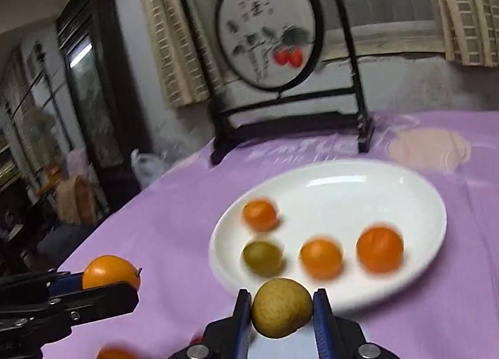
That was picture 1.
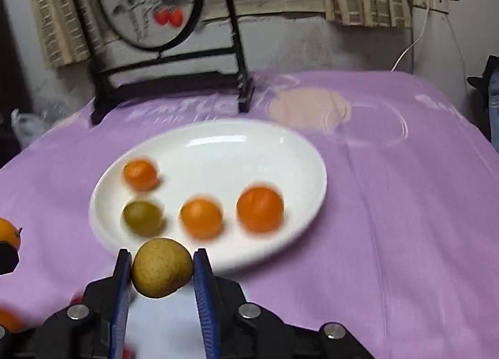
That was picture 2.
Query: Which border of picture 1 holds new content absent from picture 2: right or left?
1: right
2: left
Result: 2: left
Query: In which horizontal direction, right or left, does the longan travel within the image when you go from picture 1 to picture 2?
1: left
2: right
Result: 1: left
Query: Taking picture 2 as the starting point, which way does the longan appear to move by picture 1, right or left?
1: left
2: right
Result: 2: right
